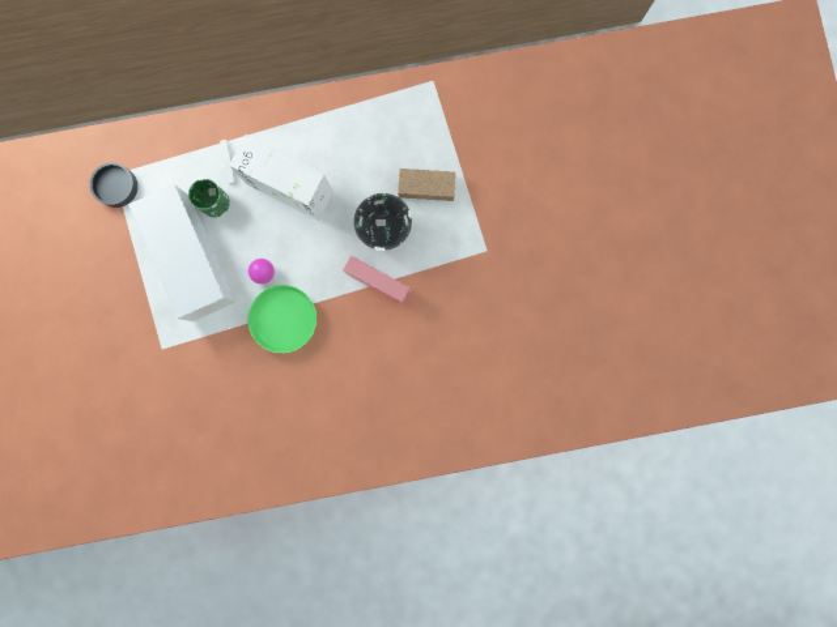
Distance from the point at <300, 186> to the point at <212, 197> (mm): 193 mm
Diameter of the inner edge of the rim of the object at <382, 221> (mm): 84 mm
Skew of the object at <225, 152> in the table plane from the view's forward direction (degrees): 13°
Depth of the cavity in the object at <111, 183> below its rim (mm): 16 mm
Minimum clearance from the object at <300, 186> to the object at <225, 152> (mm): 19 mm
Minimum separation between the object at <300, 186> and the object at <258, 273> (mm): 98 mm
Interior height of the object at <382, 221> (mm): 57 mm
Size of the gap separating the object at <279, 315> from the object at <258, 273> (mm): 8 mm
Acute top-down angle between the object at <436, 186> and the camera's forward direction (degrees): 88°
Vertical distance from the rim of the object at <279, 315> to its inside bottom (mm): 15 mm
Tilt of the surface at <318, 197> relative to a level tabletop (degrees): 89°
